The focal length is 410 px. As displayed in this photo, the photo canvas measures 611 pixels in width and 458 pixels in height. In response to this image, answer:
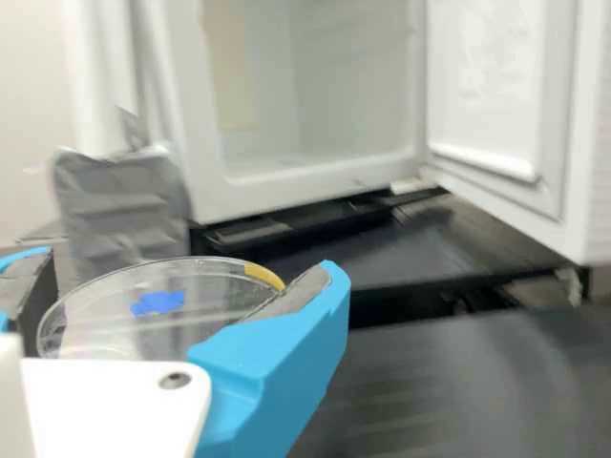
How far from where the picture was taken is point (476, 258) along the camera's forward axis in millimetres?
362

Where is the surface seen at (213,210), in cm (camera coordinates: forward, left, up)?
(39.4, 9.1, 1.7)

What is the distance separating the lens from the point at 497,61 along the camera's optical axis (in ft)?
1.083

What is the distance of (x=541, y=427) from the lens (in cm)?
17.1

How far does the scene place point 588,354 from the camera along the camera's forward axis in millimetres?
215

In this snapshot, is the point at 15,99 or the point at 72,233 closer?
the point at 72,233

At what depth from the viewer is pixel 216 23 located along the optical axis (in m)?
0.648

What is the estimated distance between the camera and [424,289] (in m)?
0.321

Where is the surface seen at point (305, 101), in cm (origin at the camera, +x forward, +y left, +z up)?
(69.2, 0.6, 21.2)

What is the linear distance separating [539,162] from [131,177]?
30.6 cm

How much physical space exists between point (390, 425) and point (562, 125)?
0.205 metres

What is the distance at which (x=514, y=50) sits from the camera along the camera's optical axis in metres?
0.303

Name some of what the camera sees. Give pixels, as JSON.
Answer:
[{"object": "lid", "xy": [216, 297]}]

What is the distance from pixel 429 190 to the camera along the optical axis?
55.2 centimetres

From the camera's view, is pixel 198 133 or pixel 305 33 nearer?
pixel 198 133

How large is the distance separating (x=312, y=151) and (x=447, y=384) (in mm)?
536

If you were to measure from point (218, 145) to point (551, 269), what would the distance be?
0.308 m
